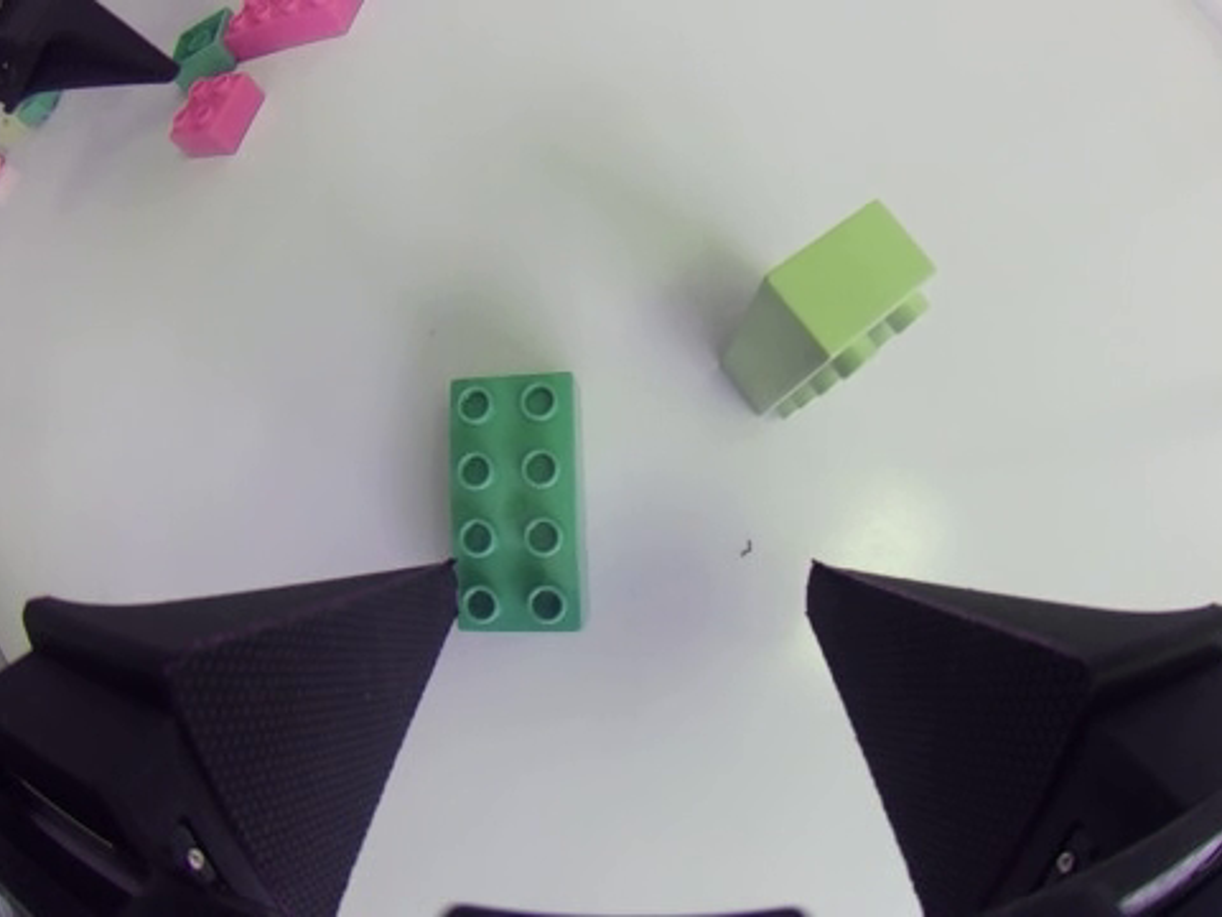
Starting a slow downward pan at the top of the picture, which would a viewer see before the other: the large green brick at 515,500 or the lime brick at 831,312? the lime brick
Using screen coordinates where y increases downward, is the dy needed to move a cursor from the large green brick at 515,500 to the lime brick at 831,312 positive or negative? negative
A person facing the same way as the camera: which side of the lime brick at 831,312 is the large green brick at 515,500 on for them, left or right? left
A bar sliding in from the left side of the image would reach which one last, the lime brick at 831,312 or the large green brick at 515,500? the lime brick
